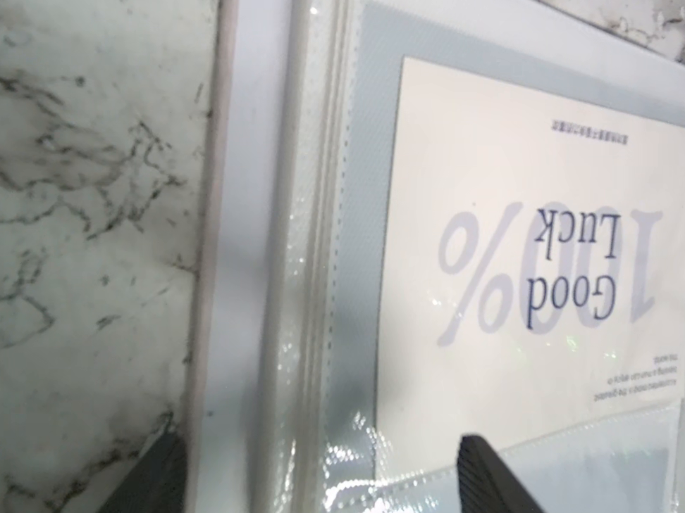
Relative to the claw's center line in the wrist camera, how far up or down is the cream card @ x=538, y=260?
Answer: up by 0.5 inches
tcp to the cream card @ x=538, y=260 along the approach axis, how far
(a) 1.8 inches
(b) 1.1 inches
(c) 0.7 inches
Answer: a
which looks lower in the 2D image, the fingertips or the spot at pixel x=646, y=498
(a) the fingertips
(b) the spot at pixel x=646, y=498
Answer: b
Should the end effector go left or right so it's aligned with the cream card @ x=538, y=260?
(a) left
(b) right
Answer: b
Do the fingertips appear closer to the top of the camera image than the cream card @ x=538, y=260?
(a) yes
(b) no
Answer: b
